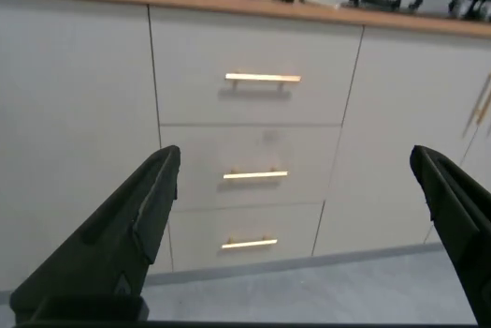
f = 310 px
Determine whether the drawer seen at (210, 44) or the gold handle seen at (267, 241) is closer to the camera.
The drawer

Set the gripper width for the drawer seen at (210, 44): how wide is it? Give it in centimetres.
21.6 cm

